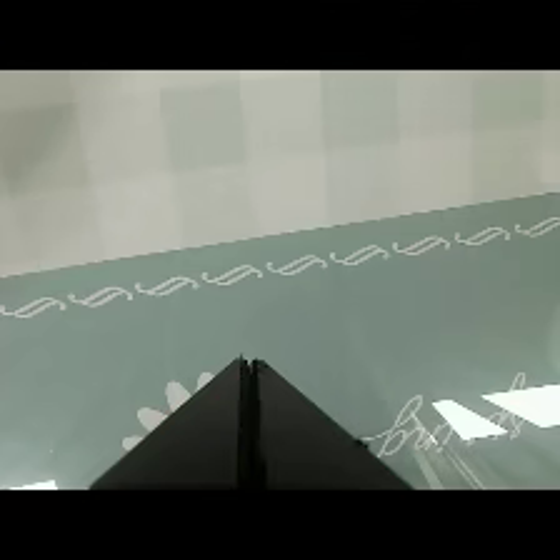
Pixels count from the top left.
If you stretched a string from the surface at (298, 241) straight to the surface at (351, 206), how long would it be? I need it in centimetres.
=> 3.3 cm.
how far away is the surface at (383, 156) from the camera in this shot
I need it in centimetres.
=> 30.5 cm.
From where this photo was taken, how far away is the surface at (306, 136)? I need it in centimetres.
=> 29.7 cm.
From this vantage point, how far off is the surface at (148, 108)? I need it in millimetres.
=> 284 mm.
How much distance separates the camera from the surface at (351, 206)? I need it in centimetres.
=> 31.1 cm.
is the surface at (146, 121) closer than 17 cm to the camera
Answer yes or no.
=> No.
